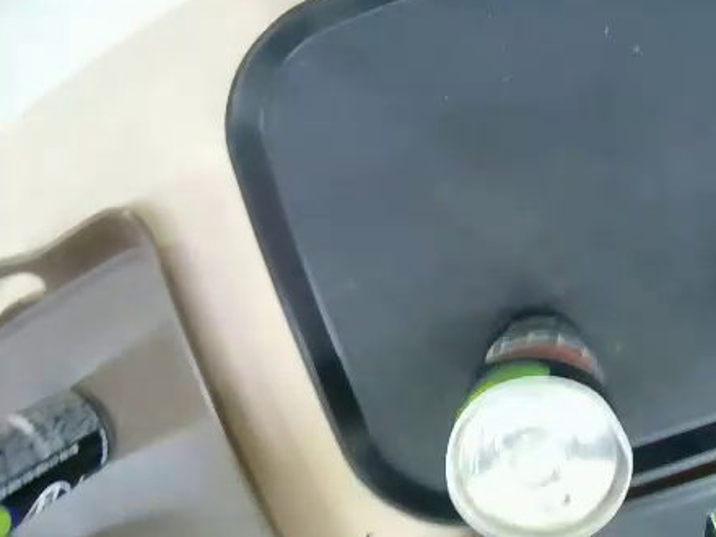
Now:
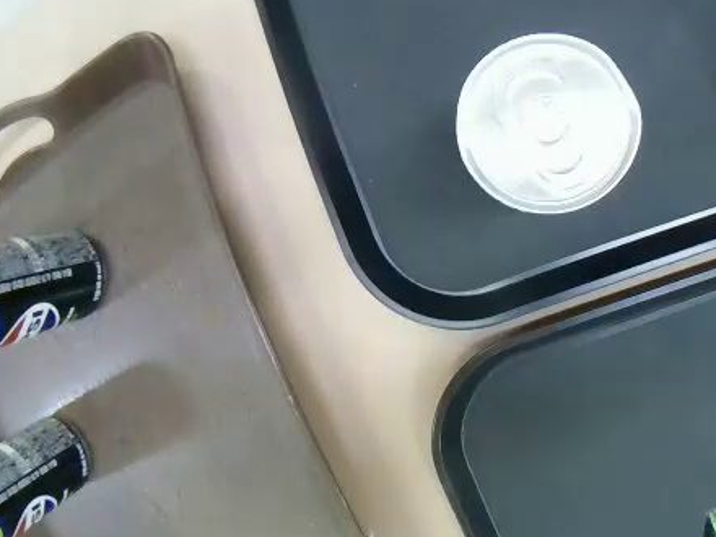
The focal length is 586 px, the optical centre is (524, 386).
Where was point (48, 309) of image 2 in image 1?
[58, 488]
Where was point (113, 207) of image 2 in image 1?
[110, 372]
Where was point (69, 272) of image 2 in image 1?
[75, 448]
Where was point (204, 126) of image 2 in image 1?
[194, 304]
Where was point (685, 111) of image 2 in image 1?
[690, 317]
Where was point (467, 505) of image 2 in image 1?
out of view
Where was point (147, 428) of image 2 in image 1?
out of view
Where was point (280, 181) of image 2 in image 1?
[275, 371]
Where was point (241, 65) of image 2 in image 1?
[227, 244]
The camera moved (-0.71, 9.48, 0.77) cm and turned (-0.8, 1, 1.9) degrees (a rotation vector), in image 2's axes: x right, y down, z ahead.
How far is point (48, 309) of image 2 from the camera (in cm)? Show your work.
Match in image 1: (58, 488)
Lens distortion: too large to triangulate
Estimated depth ≈ 22.0 cm
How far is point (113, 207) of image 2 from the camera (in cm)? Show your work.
Match in image 1: (110, 372)
Lens distortion: too large to triangulate
Estimated depth ≈ 25.8 cm
